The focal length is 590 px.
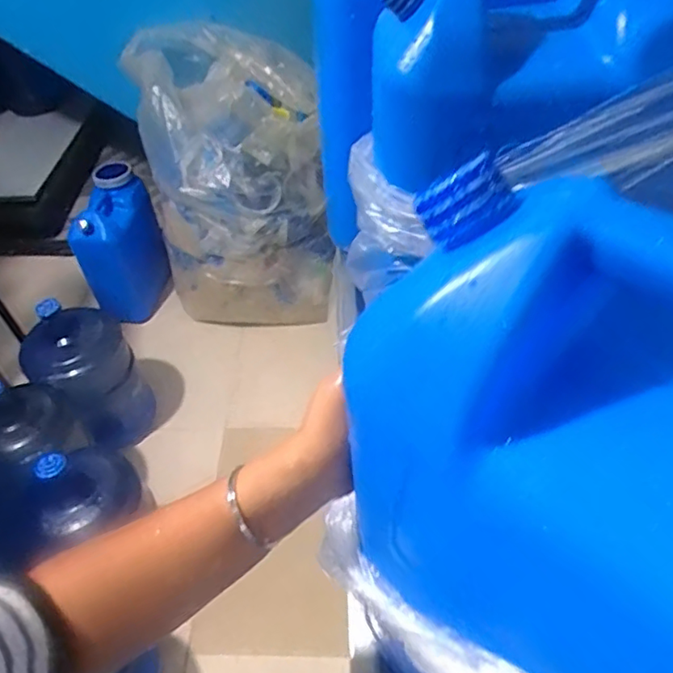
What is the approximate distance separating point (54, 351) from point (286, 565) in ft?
3.727

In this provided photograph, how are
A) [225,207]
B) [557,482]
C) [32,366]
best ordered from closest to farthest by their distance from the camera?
[557,482] < [32,366] < [225,207]

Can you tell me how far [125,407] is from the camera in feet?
5.329

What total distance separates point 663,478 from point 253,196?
1580 millimetres

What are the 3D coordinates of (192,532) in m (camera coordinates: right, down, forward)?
(-0.090, 0.122, 0.364)

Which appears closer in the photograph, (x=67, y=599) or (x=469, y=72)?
(x=67, y=599)

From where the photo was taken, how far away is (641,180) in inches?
19.10

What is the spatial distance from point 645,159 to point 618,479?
35.3cm

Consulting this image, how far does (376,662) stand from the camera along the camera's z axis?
0.488m

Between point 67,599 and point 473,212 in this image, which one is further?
point 67,599

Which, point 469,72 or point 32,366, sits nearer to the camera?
point 469,72

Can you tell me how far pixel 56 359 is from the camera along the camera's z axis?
1473mm

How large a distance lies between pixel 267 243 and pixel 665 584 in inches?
62.23

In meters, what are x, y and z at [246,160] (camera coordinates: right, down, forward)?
(-0.245, -0.479, 1.608)

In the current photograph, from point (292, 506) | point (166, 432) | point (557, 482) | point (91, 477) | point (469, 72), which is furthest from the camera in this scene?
point (166, 432)

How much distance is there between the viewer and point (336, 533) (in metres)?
0.416

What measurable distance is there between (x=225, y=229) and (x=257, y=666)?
1.130 meters

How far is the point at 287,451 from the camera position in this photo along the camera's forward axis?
0.354 meters

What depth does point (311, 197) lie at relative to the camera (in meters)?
1.658

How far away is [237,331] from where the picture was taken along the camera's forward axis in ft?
6.754

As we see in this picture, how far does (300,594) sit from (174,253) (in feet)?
4.188

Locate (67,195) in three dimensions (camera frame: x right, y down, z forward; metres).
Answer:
(-1.100, -0.574, 2.395)

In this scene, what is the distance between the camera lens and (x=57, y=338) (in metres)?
1.478
